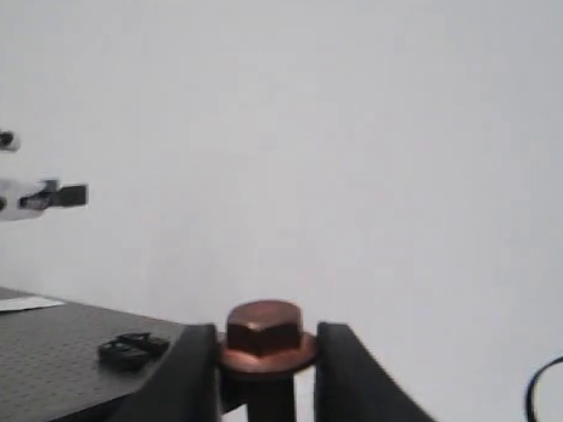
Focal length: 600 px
1. Depth check: which is nearer the camera, the copper-coloured bolt seen at 264,331 or point 83,112?
copper-coloured bolt seen at 264,331
2. How distant is the copper-coloured bolt seen at 264,331 from point 183,257 in millimeters? A rough figure will do.
1081
3. Say the depth of point 405,209. Use millimeters. A rough figure will do.
906
4. From where this photo was taken, how far away is point 557,343 in millimeters? A rough figure will do.
798
5. If I'm looking through this camera, how far away is point 539,370 in millimeters? A rough figure will do.
786
6. Estimate depth: point 155,246. Use millimeters. A rough figure will do.
1218
7. From this vantage point, how far off is point 183,257 in millimeters? A rough figure will do.
1172
8. What's the z-distance of point 99,297 from the camera in millimeters? A rough figure will do.
1331
